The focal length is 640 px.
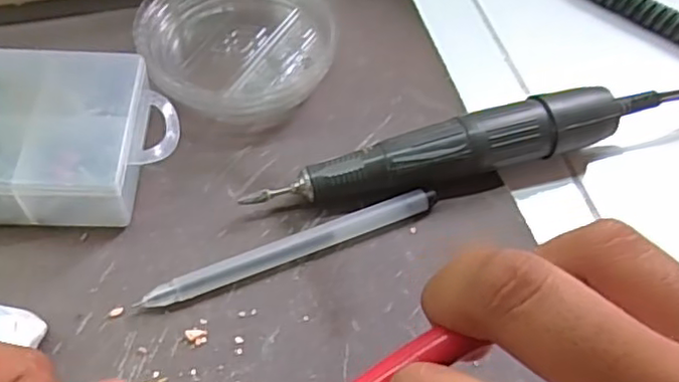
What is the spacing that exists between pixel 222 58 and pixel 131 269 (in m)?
0.113

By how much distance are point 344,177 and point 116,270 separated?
0.100 m

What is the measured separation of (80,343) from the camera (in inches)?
9.37

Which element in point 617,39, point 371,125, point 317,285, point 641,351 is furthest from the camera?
point 617,39

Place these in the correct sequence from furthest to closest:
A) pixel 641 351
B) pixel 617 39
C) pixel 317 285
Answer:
pixel 617 39 → pixel 317 285 → pixel 641 351

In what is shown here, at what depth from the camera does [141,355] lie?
0.237 m

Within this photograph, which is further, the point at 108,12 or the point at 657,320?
the point at 108,12

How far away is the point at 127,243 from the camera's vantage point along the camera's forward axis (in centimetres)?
26.1

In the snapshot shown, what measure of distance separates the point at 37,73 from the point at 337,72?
0.137 m

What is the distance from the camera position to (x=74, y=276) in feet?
0.827

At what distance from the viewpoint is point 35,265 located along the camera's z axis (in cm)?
25.4

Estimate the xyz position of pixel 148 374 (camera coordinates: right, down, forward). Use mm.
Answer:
(-70, 67, 234)

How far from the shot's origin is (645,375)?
4.80 inches

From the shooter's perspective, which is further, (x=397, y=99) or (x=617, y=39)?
(x=617, y=39)

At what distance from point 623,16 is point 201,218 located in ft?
0.857

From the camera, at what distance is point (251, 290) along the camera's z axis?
256 mm

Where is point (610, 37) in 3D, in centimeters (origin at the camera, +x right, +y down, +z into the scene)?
(15.1, -8.6, 36.2)

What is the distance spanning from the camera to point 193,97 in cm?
30.0

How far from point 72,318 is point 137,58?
0.366ft

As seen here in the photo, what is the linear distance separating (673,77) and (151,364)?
0.971ft

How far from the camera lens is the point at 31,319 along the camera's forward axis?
0.231m

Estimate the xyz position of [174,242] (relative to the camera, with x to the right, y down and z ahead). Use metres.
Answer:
(-0.068, 0.021, 0.264)

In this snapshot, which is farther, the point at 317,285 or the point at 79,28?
the point at 79,28
